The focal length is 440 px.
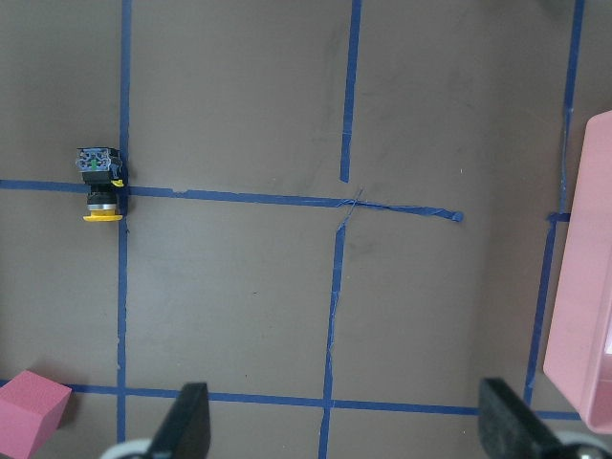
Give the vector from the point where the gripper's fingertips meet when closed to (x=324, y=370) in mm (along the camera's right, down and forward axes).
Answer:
(8, 104, 355)

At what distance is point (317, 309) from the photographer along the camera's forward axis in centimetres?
50.6

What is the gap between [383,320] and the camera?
50.7 cm

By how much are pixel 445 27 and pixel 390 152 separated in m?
0.140

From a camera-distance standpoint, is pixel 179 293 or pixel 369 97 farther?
pixel 179 293

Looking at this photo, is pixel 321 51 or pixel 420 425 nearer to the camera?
pixel 321 51

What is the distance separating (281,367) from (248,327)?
6.2 centimetres

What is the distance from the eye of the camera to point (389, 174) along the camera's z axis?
0.485m

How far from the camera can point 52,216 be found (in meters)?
0.494

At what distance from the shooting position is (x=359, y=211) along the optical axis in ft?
1.610

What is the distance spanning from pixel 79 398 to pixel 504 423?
20.93 inches

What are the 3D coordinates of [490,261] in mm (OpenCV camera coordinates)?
(205, 34, 498)

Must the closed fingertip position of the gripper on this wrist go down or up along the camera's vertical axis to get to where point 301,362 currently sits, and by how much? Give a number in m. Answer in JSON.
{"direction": "down", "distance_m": 0.095}

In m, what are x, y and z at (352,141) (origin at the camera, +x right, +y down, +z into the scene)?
(0.049, -0.097, 0.480)

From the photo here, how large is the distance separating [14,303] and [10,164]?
15.8 cm

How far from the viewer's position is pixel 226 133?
48.0cm

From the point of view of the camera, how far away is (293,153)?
48.2 centimetres

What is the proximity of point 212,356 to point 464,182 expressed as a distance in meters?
0.345

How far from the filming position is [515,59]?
0.468m

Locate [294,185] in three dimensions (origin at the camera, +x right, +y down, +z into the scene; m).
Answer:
(-0.014, -0.050, 0.487)

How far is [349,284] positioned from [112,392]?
12.06 inches

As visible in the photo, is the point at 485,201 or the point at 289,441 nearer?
the point at 485,201

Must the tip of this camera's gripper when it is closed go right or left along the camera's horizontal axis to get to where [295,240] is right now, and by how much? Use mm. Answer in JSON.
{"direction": "left", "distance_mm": 26}

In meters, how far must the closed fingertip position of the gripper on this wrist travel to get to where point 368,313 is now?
0.352

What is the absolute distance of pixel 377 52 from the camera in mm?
468
